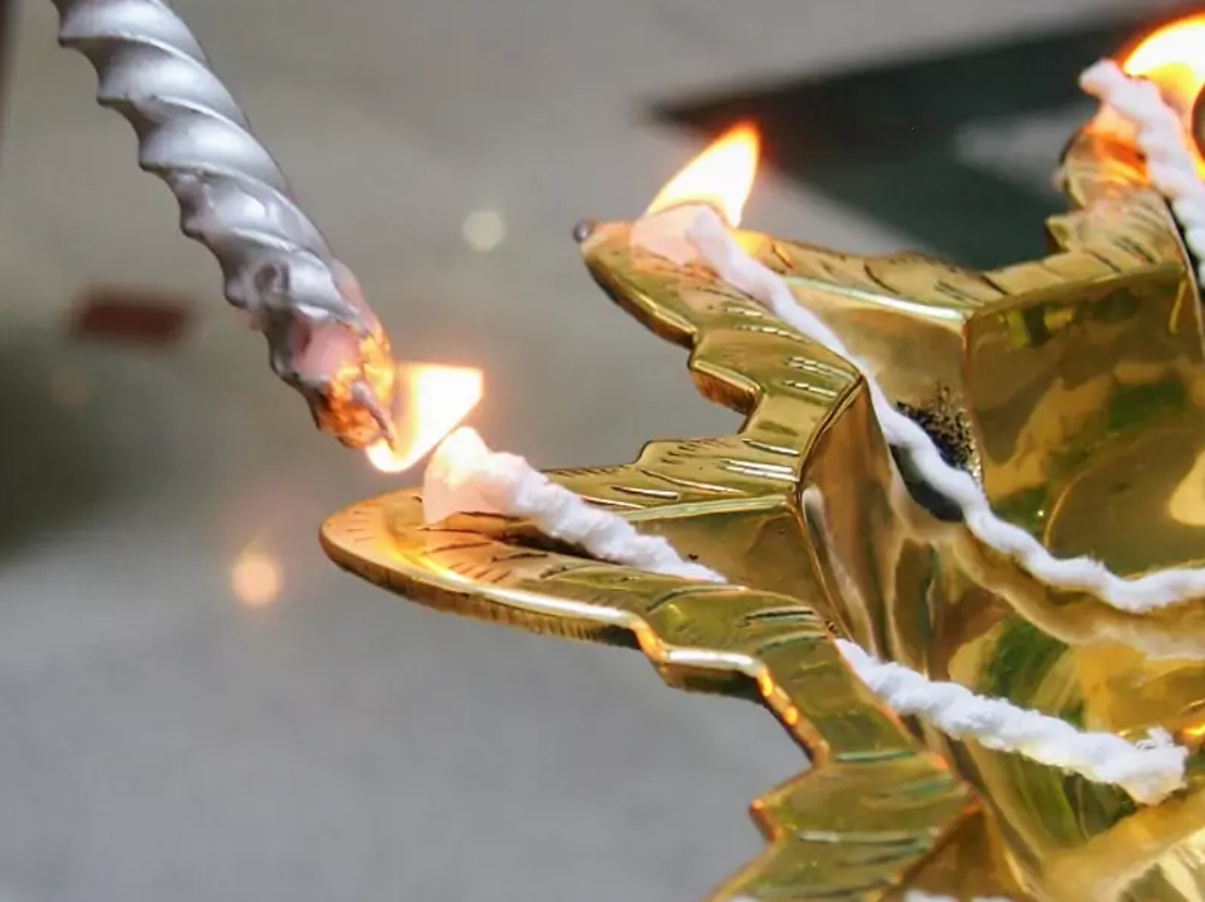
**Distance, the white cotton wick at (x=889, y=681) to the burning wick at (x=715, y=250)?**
12.4 cm

